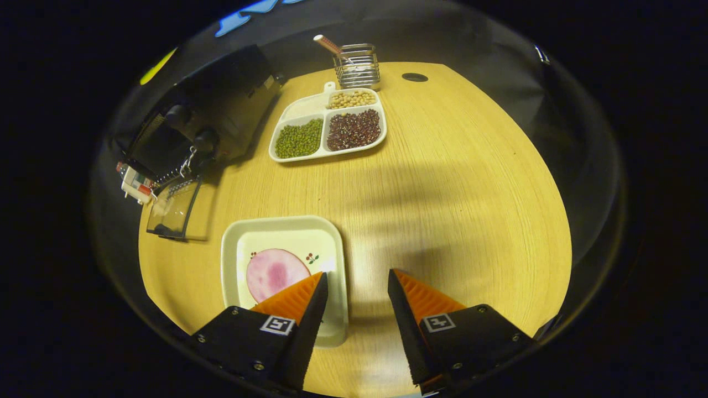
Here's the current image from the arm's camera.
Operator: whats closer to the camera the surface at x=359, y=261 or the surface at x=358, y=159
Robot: Closer: the surface at x=359, y=261
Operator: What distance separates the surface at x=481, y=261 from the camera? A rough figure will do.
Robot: Approximately 13cm.
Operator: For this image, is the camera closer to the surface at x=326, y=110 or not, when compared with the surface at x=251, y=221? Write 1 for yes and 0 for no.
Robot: 0
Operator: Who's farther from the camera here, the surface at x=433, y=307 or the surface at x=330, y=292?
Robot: The more distant is the surface at x=330, y=292.
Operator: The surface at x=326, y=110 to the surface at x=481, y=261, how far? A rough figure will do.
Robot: Approximately 28cm.
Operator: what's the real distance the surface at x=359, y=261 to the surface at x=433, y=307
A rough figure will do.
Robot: Estimated: 8cm.
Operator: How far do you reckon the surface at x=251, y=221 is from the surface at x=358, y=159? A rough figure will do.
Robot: I get 14cm.
